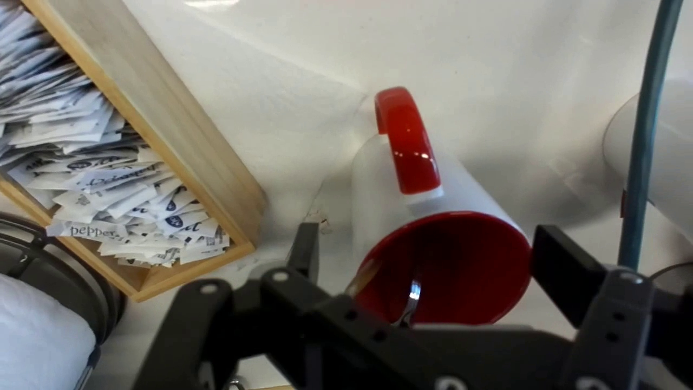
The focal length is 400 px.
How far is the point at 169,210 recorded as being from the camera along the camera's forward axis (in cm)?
21.5

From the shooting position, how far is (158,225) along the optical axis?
0.22m

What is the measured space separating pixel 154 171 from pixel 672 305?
0.22 meters

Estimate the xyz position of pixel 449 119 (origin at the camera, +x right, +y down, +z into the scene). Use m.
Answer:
(0.067, -0.052, 0.266)

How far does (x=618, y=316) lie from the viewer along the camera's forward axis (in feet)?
0.30

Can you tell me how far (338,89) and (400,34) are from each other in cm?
4.8

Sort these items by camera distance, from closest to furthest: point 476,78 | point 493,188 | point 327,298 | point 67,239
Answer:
1. point 327,298
2. point 67,239
3. point 476,78
4. point 493,188

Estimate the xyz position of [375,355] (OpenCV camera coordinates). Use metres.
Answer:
(0.005, 0.031, 0.078)

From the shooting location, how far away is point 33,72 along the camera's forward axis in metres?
0.17

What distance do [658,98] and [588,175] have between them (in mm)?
122

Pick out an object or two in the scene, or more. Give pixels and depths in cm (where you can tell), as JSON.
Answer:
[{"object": "mug", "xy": [440, 233]}, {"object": "spoon", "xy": [414, 296], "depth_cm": 21.0}]

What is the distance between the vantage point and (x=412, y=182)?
6.94 inches

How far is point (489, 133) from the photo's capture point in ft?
0.90

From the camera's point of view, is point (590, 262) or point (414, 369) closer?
point (414, 369)

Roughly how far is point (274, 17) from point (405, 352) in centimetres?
20.4

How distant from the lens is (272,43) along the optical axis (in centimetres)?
23.1

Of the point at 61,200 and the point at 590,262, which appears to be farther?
the point at 61,200

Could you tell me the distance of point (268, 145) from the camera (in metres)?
0.27
